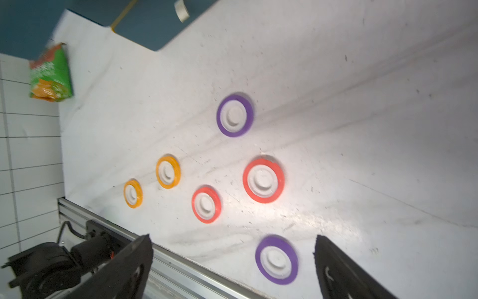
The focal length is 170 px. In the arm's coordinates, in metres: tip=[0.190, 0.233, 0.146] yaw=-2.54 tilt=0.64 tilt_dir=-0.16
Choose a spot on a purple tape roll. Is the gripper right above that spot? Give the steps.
Purple tape roll: at (272, 240)
Going straight down, the gripper lands at: (283, 190)
Gap right in the image ≈ -0.014 m
Gap up in the image ≈ -0.066 m
Image right, in the arm's axes = (cos(yaw), sin(yaw)) = (cos(-2.54), sin(-2.54)) = (-0.824, -0.566)
Image up, in the arm's axes = (-sin(yaw), cos(yaw)) = (0.566, -0.824)
Move = gap right × image right + gap up × image up = -0.014 × (-0.824, -0.566) + (-0.066) × (0.566, -0.824) = (-0.026, 0.062) m
Target = tip + move = (0.190, 0.233) + (-0.026, 0.062) = (0.164, 0.295) m
Length of the move = √((-0.026)² + 0.062²) = 0.067 m
Lined up (within 0.02 m)? 0.067 ≥ 0.02, so no
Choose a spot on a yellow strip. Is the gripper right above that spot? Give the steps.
Yellow strip: at (113, 25)
Going straight down, the gripper lands at: (283, 190)
Gap right in the image ≈ -0.220 m
Gap up in the image ≈ 0.206 m
Image right, in the arm's axes = (cos(yaw), sin(yaw)) = (cos(-2.54), sin(-2.54)) = (-0.824, -0.566)
Image up, in the arm's axes = (-sin(yaw), cos(yaw)) = (0.566, -0.824)
Move = gap right × image right + gap up × image up = -0.220 × (-0.824, -0.566) + 0.206 × (0.566, -0.824) = (0.298, -0.045) m
Target = tip + move = (0.190, 0.233) + (0.298, -0.045) = (0.488, 0.188) m
Length of the move = √(0.298² + (-0.045)²) = 0.301 m
Lined up (within 0.02 m)? 0.301 ≥ 0.02, so no
